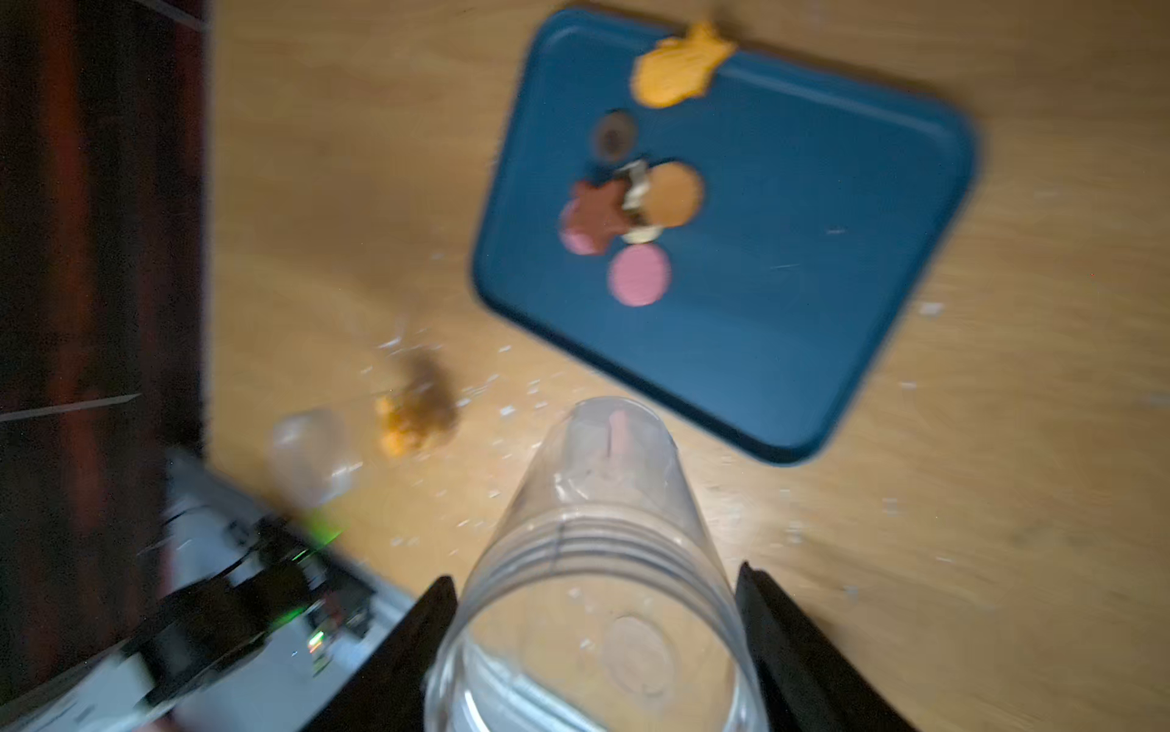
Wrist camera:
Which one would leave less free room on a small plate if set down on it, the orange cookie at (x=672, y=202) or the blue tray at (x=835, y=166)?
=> the blue tray
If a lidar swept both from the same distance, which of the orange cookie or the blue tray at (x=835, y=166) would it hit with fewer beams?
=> the orange cookie
